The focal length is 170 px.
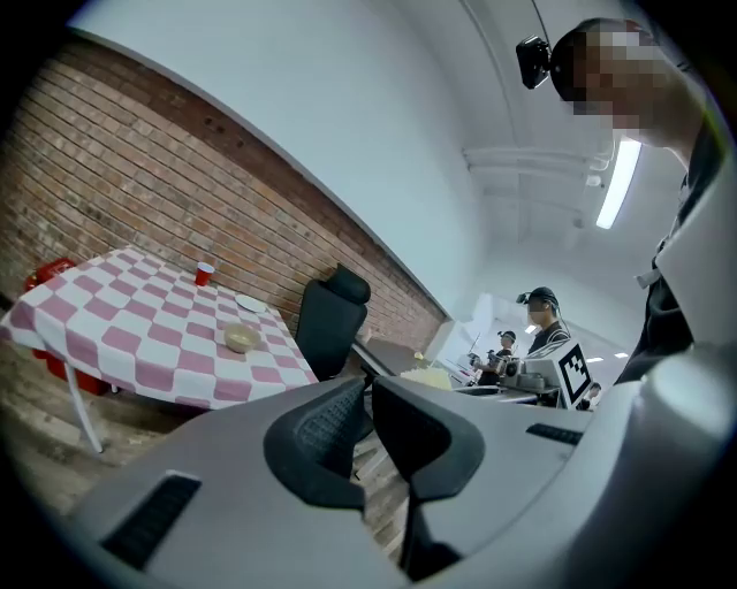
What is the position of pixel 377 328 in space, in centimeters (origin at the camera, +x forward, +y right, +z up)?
(168.3, 8.3, -34.4)

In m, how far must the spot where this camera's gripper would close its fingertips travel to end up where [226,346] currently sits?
0.526

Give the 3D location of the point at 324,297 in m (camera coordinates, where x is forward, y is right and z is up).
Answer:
(1.002, -0.260, -0.023)

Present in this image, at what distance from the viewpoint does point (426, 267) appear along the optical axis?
160.8 cm

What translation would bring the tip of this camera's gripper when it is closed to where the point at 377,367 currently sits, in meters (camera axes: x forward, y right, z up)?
(1.030, 0.050, -0.457)

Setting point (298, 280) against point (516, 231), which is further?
point (516, 231)

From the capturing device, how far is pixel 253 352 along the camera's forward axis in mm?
475

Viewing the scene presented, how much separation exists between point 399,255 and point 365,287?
36.4 centimetres

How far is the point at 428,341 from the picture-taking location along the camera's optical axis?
2.736 meters

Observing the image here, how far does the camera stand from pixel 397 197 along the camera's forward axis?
108.8cm

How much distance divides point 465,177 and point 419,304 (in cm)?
156.8

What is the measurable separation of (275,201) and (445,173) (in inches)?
56.34

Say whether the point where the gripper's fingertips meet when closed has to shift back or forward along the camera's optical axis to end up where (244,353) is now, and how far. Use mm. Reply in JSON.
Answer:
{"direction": "forward", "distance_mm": 330}

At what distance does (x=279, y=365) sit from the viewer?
500 millimetres

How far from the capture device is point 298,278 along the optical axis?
100.3cm

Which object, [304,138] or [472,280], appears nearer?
[304,138]

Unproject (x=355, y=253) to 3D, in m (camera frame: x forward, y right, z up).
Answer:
(1.210, -0.095, 0.282)

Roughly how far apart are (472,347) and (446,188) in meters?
3.244

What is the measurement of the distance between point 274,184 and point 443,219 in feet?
4.786

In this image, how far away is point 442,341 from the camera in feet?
8.967

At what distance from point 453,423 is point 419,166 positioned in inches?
58.96

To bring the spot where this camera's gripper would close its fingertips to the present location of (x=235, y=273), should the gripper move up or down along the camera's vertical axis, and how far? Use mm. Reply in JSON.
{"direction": "up", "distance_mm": 156}

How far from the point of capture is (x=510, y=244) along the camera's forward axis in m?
2.673

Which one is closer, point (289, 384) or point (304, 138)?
point (289, 384)

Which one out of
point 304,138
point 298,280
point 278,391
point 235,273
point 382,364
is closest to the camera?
point 278,391

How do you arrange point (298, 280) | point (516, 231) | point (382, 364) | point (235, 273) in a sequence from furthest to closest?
1. point (516, 231)
2. point (382, 364)
3. point (298, 280)
4. point (235, 273)

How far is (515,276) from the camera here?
250.7 cm
